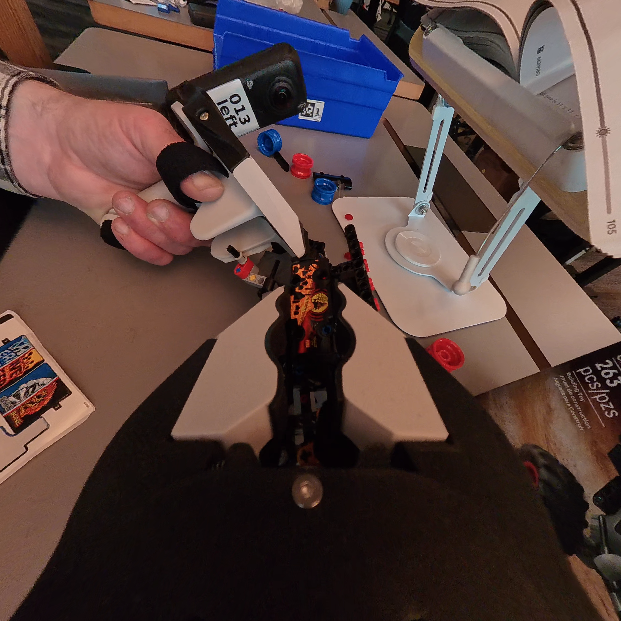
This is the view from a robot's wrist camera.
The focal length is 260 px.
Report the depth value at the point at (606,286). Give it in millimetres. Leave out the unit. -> 1828
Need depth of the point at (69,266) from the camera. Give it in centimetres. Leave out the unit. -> 22.7
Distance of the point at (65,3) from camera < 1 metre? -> no
